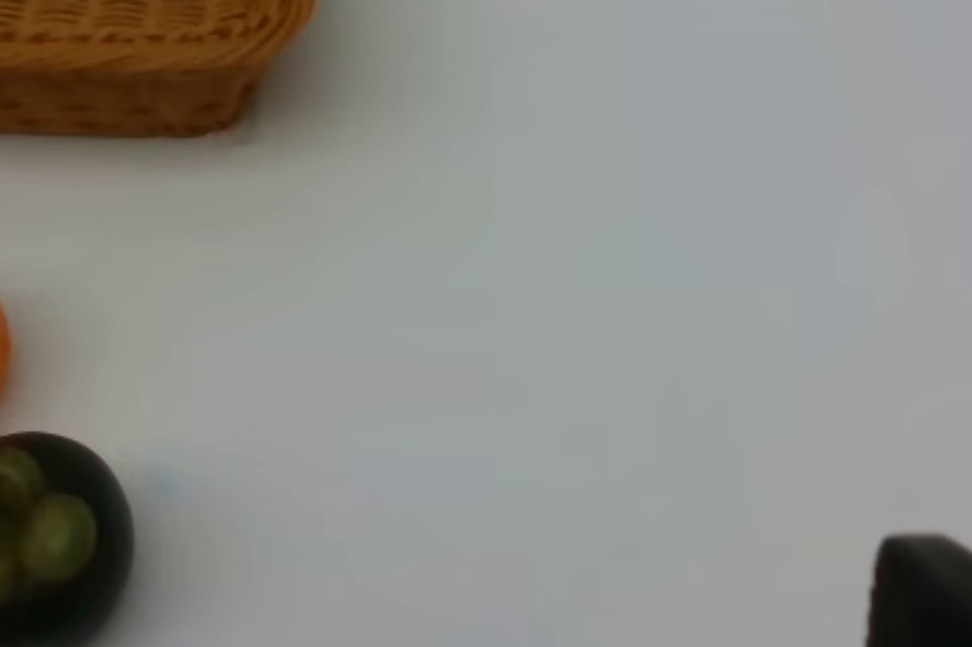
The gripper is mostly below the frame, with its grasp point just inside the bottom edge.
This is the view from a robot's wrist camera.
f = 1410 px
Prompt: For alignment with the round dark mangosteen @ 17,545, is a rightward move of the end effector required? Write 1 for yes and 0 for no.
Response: 0

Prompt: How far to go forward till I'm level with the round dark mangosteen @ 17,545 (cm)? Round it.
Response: 22

